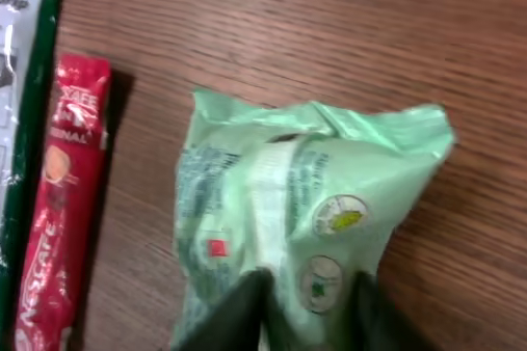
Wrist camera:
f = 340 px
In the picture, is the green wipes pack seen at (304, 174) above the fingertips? Yes.
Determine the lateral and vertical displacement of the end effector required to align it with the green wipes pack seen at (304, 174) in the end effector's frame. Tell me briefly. Go 0.0 in to the left and 1.4 in up.
